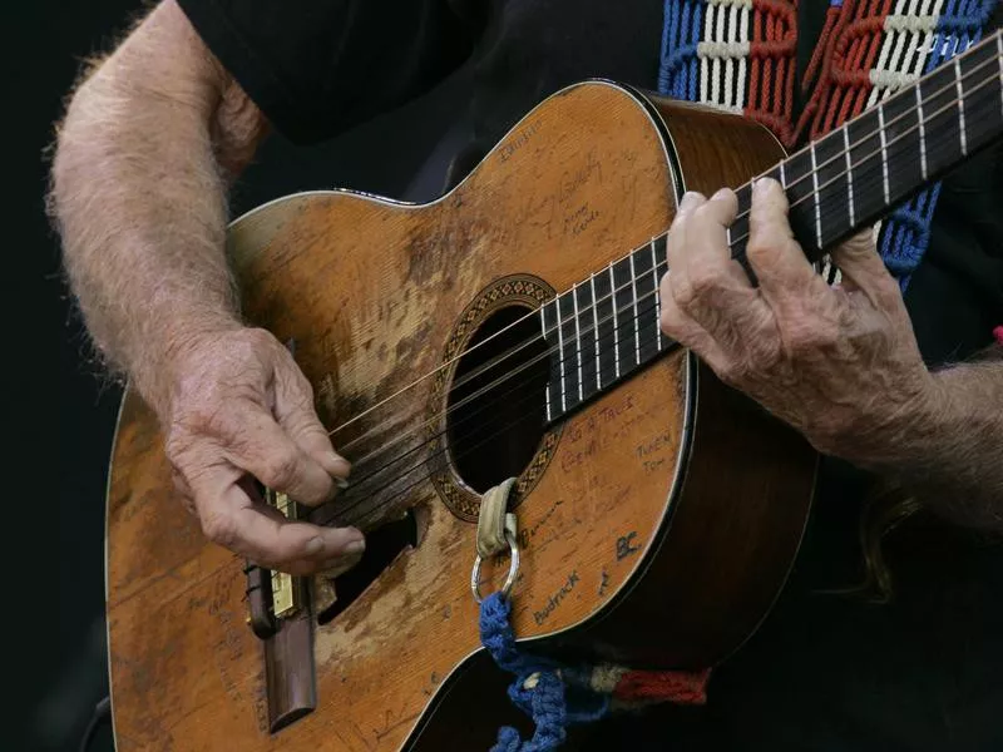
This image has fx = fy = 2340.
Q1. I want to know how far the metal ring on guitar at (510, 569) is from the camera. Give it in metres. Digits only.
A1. 1.19

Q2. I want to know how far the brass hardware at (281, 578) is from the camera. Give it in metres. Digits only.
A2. 1.35

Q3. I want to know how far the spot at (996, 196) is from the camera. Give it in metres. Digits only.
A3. 1.28

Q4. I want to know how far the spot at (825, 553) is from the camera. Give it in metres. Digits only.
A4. 1.27

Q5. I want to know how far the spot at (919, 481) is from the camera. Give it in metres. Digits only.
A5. 1.17

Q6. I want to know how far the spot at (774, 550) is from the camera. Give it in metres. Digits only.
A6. 1.18

